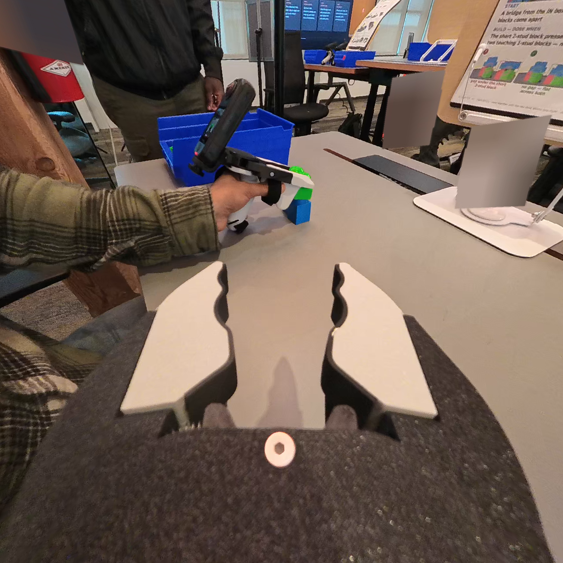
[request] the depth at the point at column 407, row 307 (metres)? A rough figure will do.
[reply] 0.31 metres
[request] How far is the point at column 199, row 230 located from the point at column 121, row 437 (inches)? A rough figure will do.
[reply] 12 inches
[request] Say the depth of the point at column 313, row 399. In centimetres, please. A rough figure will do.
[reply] 23 centimetres
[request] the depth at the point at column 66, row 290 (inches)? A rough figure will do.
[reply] 54 inches
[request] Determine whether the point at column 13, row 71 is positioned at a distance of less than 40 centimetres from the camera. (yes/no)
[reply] no
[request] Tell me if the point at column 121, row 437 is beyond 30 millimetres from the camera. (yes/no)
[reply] yes
